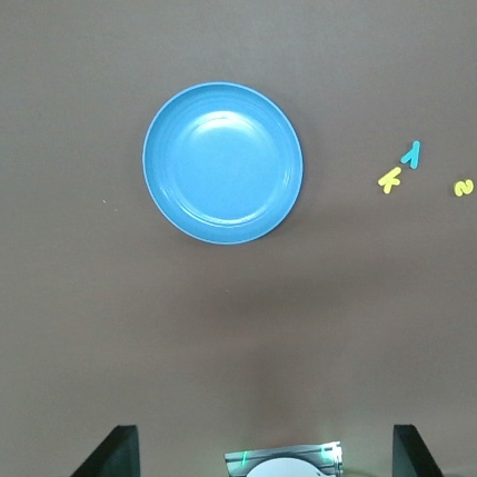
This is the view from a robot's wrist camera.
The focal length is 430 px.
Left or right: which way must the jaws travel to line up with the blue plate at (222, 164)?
Left.
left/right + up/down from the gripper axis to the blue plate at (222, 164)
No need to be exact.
Left: 8 cm and up: 17 cm.
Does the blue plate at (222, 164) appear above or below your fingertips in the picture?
Above.
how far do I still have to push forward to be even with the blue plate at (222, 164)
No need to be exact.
40 cm.
